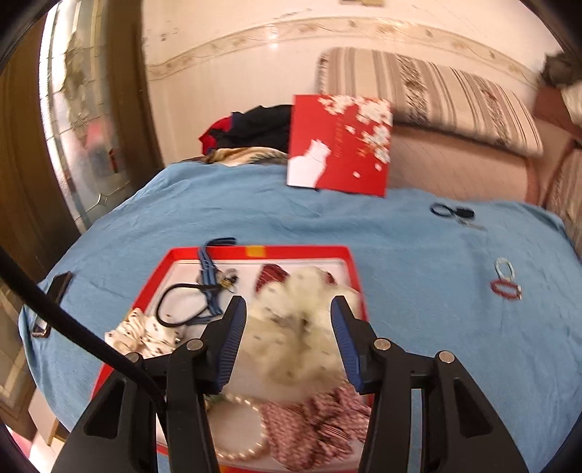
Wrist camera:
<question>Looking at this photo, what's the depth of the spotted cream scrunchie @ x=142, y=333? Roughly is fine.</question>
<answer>18 cm.</answer>
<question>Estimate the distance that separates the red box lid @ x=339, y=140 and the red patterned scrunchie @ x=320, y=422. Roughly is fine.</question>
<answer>50 cm.</answer>
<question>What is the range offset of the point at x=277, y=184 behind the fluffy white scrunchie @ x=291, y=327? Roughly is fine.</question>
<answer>35 cm.</answer>
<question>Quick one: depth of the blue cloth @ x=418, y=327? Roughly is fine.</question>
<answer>21 cm.</answer>
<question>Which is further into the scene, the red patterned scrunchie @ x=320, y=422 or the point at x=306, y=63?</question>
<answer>The point at x=306, y=63.</answer>
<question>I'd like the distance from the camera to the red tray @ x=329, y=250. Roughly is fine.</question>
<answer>29 cm.</answer>
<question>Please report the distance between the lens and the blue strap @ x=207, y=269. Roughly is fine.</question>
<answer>28 cm.</answer>
